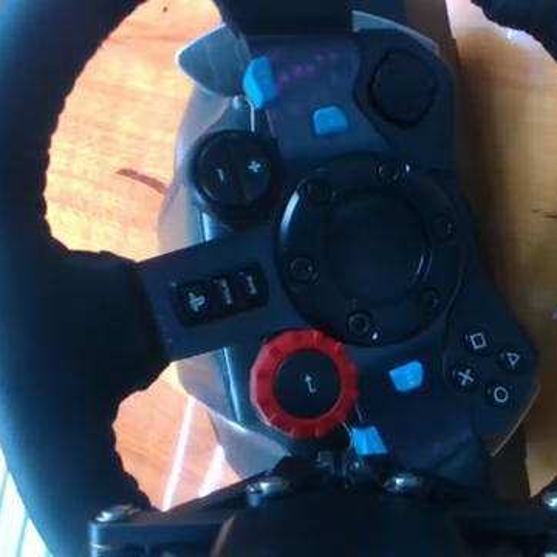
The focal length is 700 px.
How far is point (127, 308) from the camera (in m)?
0.233
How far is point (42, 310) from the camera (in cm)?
21.5
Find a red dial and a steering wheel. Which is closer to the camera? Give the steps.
Red dial: at (305, 392), depth ≈ 24.8 cm
Steering wheel: at (64, 347), depth ≈ 21.8 cm
Depths: 21.8 < 24.8
Answer: steering wheel
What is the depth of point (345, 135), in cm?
25.4
